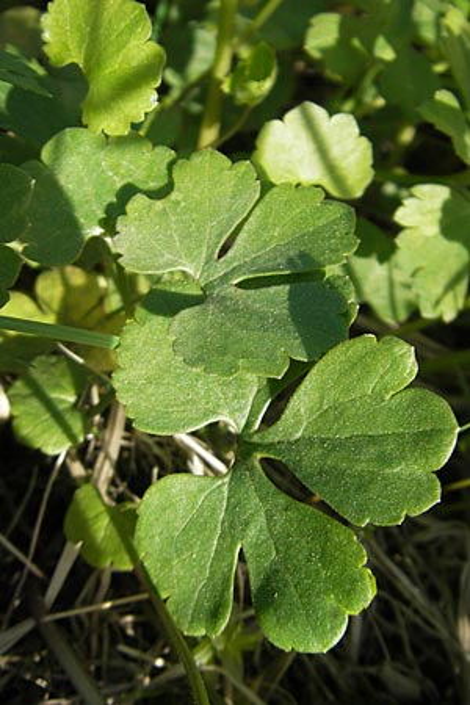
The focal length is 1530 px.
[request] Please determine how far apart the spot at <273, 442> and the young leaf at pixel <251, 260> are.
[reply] 0.031 m
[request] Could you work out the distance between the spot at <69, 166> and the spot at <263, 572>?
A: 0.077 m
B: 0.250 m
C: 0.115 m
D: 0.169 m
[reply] A
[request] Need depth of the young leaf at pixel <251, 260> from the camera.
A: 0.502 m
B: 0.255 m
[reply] B
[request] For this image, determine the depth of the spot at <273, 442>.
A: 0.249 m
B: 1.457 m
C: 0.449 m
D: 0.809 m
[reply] A
